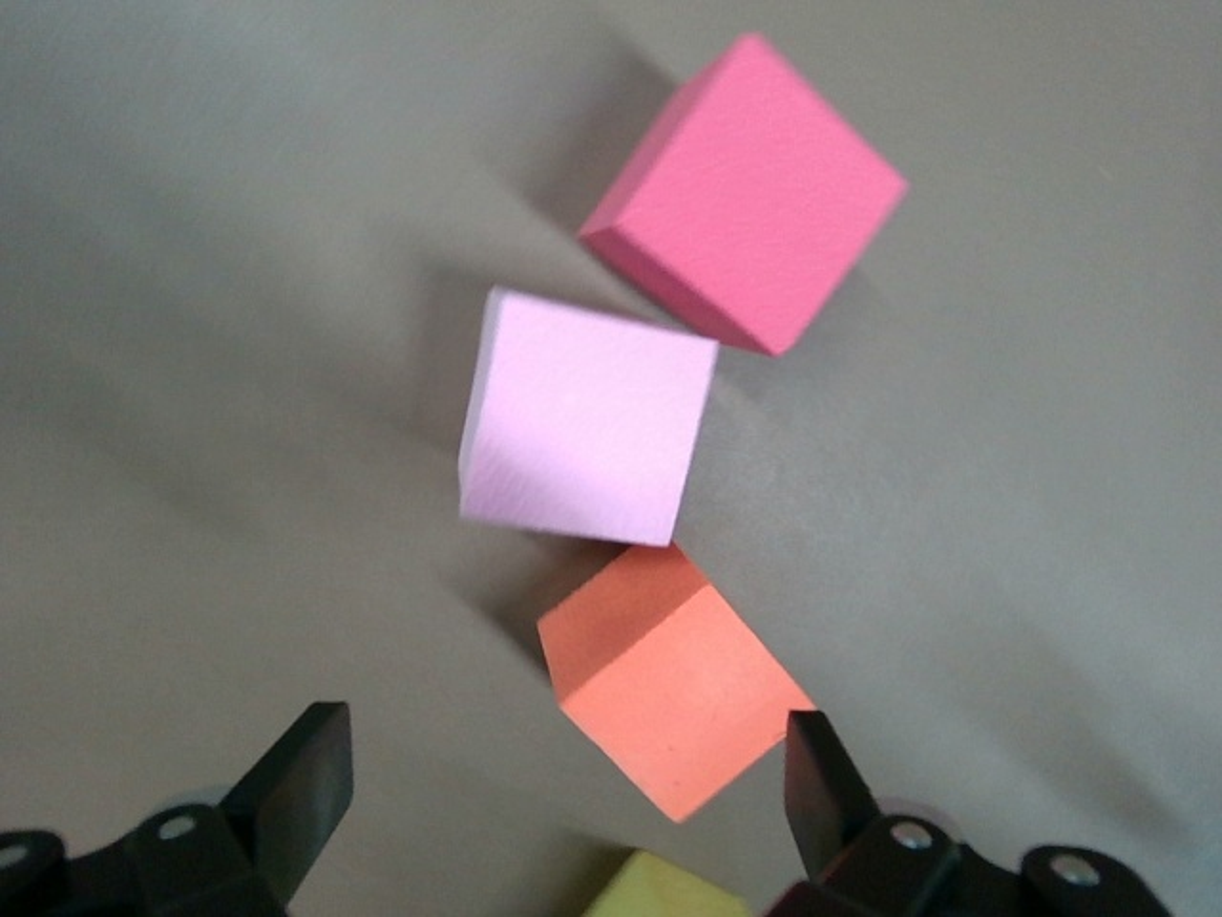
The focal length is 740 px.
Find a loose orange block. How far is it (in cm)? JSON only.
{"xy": [671, 692], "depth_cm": 22.8}
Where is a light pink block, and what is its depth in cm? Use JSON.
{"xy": [587, 415], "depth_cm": 19.8}
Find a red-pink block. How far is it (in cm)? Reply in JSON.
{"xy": [751, 190], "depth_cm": 19.5}
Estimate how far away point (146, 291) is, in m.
0.224
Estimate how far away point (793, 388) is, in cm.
27.5
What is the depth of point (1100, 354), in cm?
29.9
